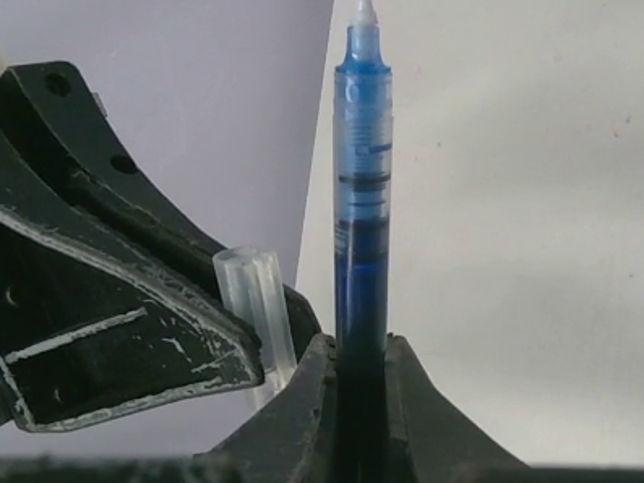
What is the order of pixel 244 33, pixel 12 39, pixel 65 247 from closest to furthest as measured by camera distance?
1. pixel 65 247
2. pixel 12 39
3. pixel 244 33

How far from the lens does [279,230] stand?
858 mm

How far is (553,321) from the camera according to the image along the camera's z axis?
36.2cm

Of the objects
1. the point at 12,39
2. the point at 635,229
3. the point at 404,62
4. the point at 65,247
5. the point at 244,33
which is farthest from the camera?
the point at 244,33

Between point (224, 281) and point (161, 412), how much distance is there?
0.70 metres

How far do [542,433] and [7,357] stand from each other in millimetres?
292

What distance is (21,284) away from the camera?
178mm

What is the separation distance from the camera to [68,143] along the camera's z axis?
0.18 m

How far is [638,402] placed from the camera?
29.9 centimetres

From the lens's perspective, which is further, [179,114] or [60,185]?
[179,114]

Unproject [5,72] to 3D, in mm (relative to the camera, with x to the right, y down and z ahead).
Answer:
(-91, -48, 191)

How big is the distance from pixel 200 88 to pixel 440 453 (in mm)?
795

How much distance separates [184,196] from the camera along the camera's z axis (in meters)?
0.81

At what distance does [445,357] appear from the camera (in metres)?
0.46

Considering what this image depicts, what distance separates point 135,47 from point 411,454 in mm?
797

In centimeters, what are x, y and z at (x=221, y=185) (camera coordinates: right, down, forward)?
(-12.8, -7.1, 83.1)

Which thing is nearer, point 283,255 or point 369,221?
point 369,221

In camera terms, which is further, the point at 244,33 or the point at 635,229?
the point at 244,33

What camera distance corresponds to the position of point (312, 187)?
0.77m

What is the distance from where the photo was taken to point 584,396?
12.99 inches

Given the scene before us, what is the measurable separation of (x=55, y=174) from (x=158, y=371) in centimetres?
6.6

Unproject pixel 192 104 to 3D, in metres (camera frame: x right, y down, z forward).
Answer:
(-0.161, -0.171, 0.820)

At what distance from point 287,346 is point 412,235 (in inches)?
15.44
